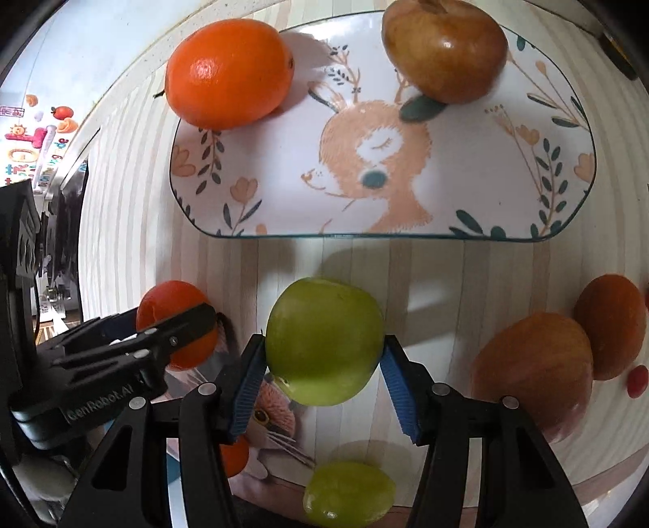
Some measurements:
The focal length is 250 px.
Set the gripper width for the green apple at (325,327): how wide is it?
Answer: 5 cm
What is the distance between the camera and the green apple at (325,327)?
Answer: 9 cm
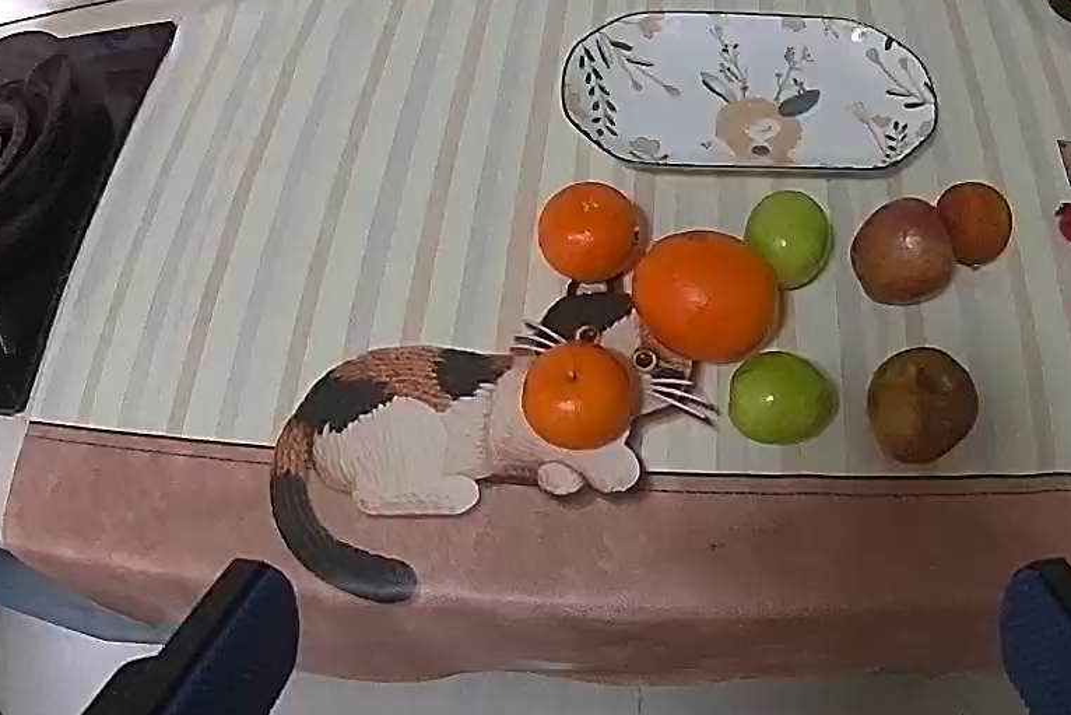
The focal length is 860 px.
What is the distance between the camera and the green apple at (782,400)?
Answer: 47 cm
